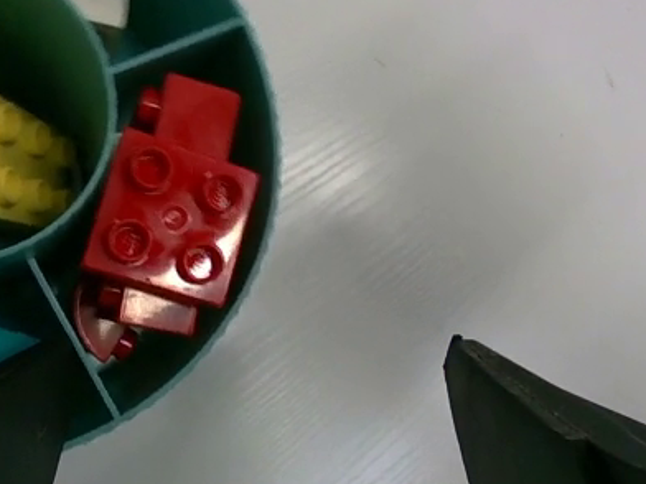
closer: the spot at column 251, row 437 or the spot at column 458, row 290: the spot at column 251, row 437
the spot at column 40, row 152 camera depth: 15.6 cm
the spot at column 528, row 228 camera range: 31.3 cm
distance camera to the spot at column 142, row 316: 14.4 cm
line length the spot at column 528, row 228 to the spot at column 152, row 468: 20.1 cm
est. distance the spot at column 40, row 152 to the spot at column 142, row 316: 5.0 cm
